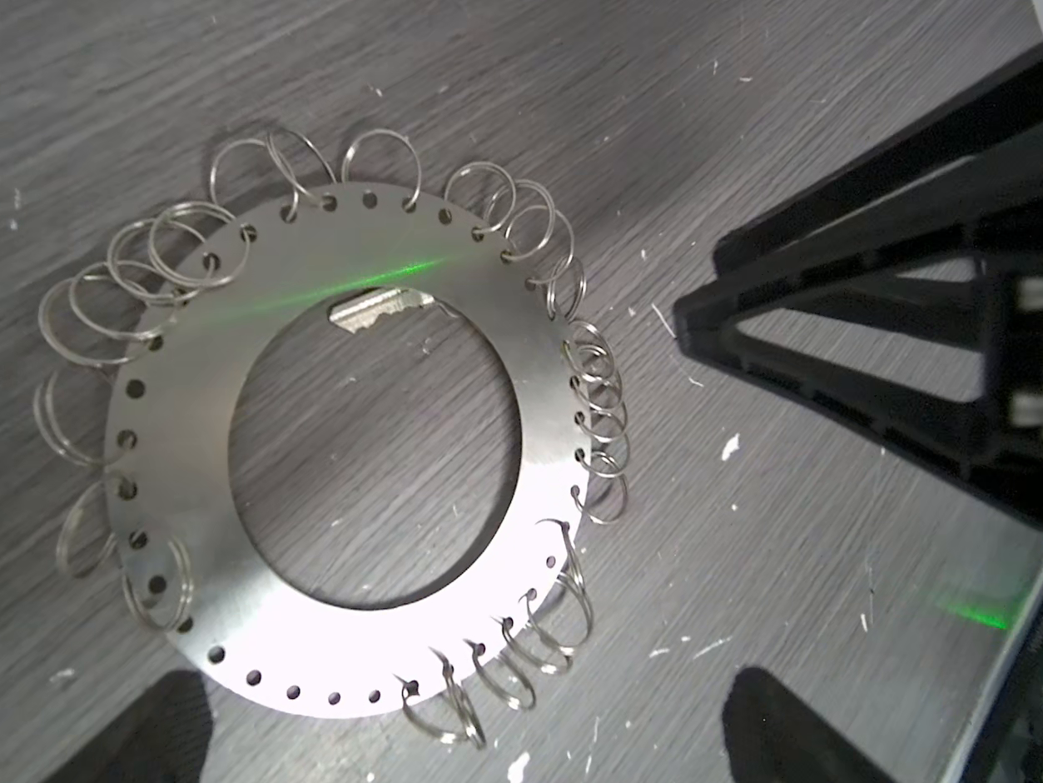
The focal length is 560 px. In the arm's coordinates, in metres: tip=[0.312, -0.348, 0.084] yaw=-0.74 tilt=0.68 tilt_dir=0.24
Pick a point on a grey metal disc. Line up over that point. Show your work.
Grey metal disc: at (315, 645)
Spot straight below the gripper: (352, 600)
Offset right in the image ≈ -0.010 m
Offset up in the image ≈ -0.011 m
Image right, in the arm's axes = (cos(yaw), sin(yaw)) = (cos(-0.74), sin(-0.74)) = (0.738, -0.674)
Image up, in the arm's axes = (-sin(yaw), cos(yaw)) = (0.674, 0.738)
Move = offset right × image right + offset up × image up = -0.010 × (0.738, -0.674) + (-0.011) × (0.674, 0.738) = (-0.015, -0.001) m
New position = tip + move = (0.312, -0.348) + (-0.015, -0.001) = (0.297, -0.349) m
Distance to move = √((-0.015)² + (-0.001)²) = 0.015 m
Lined up before the move (within 0.02 m)? 0.015 < 0.02, so yes
